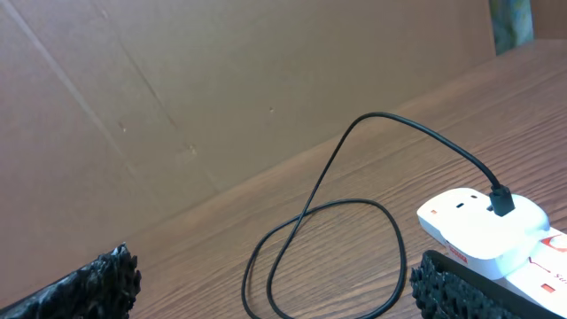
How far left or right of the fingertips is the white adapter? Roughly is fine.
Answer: Right 15 cm.
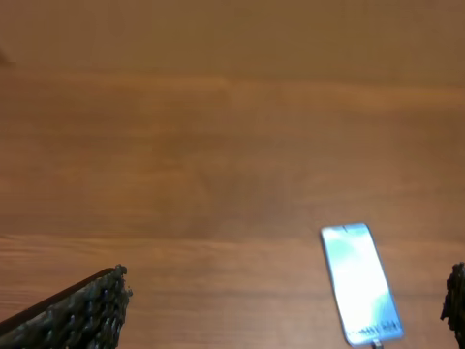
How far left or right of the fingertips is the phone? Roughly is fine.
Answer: Right 12 cm.
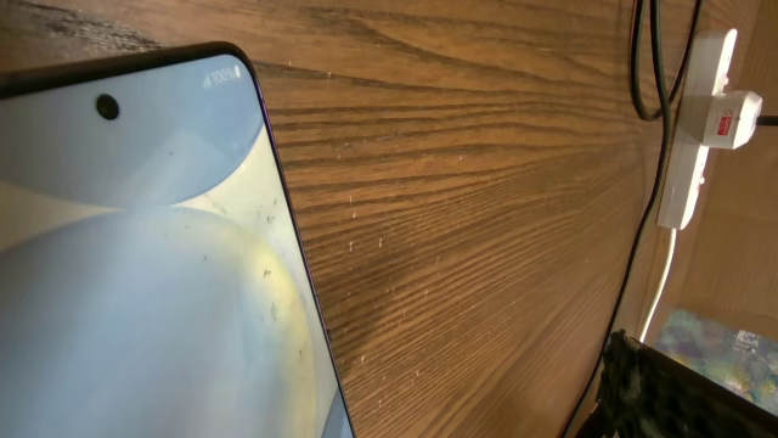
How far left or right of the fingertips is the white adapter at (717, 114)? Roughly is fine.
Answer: Right 31 cm.
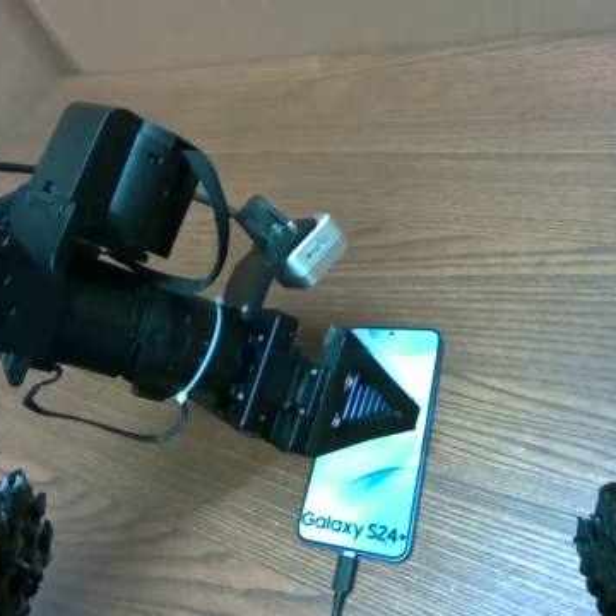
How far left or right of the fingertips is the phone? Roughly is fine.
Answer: Right 2 cm.
